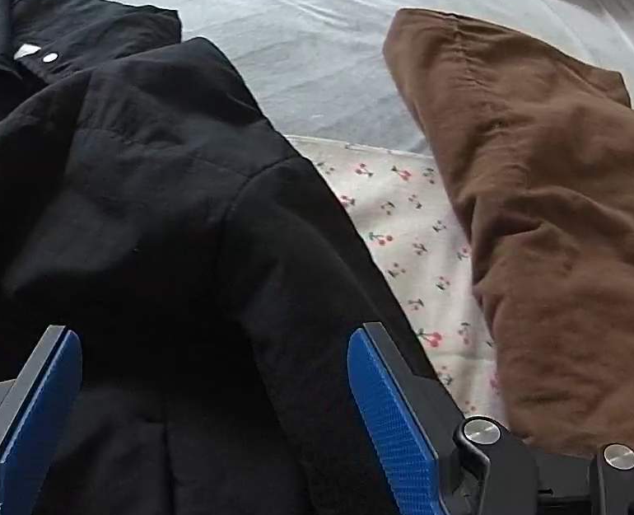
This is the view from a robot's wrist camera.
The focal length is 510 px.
Operator: How far away does the surface at (217, 250) sit from the point where this was shot? I need it in mm. Use a full sentence.
Robot: Seen from the camera, the surface at (217, 250) lies at a depth of 245 millimeters.
Operator: How far away does the surface at (532, 57) sit from the point where this was shot? I need it in mm. Use a full sentence.
Robot: Seen from the camera, the surface at (532, 57) lies at a depth of 515 millimeters.
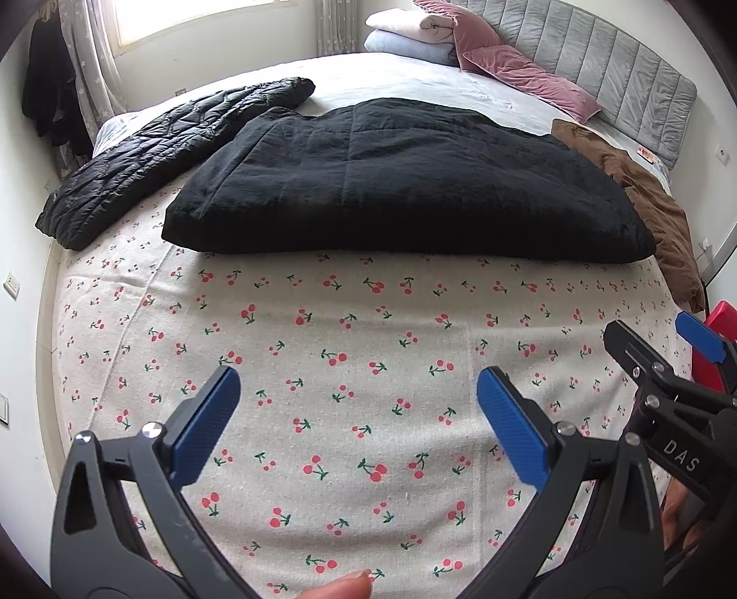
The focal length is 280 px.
Operator: How far away does the surface at (332, 347) sit from the point where this was shot? I need it in mm. Use a full sentence.
Robot: Seen from the camera, the surface at (332, 347) lies at a depth of 221 millimeters.
Operator: How far away does the surface at (248, 500) sit from the point where this was shot? I need it in mm. Use a full sentence.
Robot: Seen from the camera, the surface at (248, 500) lies at a depth of 150 millimeters.
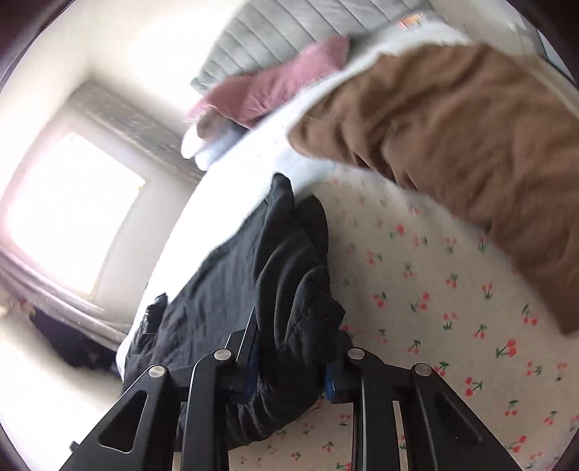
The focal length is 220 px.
Operator: How far away does the surface at (220, 354) sit from the point where this was shot? I need it in mm. Use a full sentence.
Robot: Seen from the camera, the surface at (220, 354) lies at a depth of 79 millimeters.
Operator: How far away does the surface at (473, 283) sit from the point where this was shot? I need it in mm. Use a full sentence.
Robot: Seen from the camera, the surface at (473, 283) lies at a depth of 121 millimeters.
